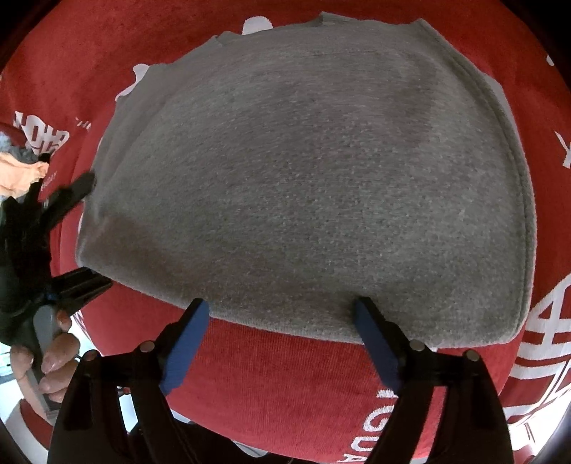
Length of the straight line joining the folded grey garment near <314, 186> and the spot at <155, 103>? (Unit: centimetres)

21.6 cm

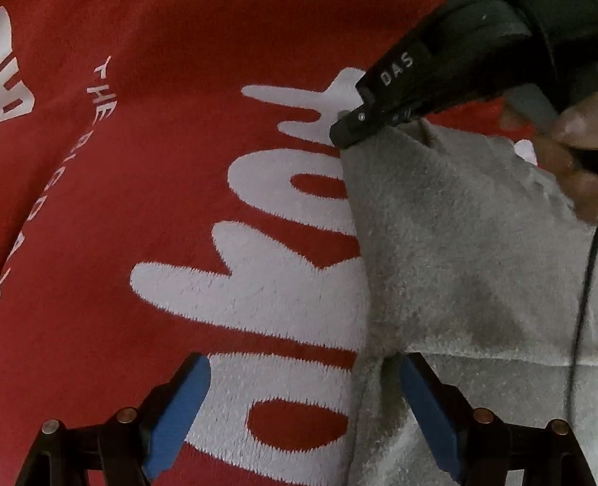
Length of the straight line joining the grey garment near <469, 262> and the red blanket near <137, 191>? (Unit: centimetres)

19.9 cm

